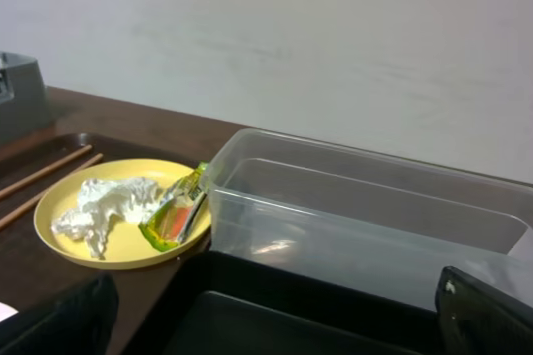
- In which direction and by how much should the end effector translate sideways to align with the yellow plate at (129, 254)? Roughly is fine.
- left 14 cm
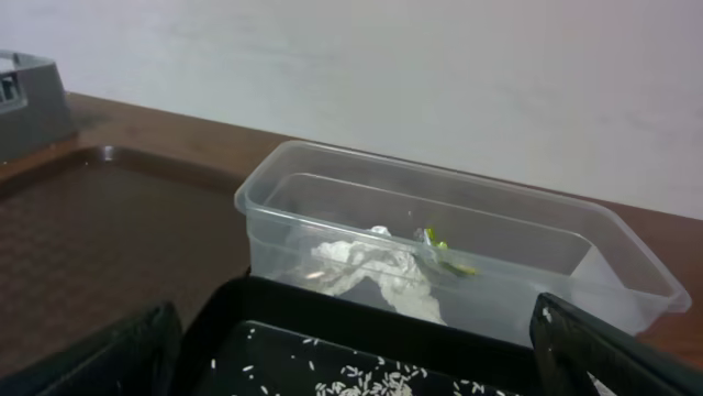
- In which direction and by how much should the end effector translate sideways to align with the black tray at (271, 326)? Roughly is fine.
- left 6 cm
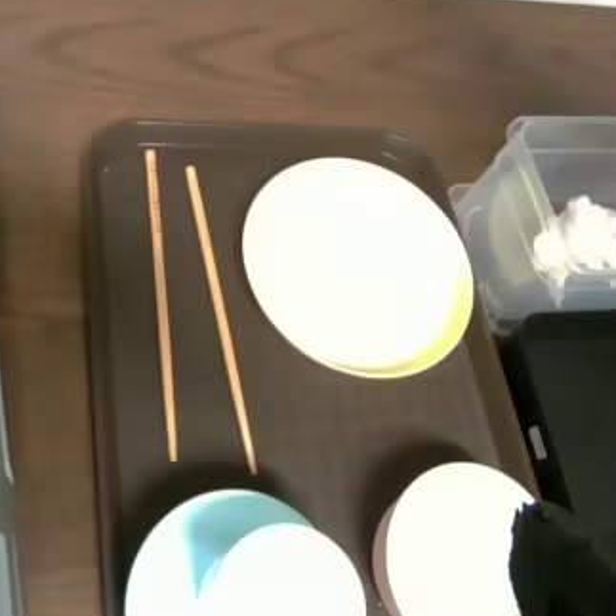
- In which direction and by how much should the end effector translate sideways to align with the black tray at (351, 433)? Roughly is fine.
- right 9 cm
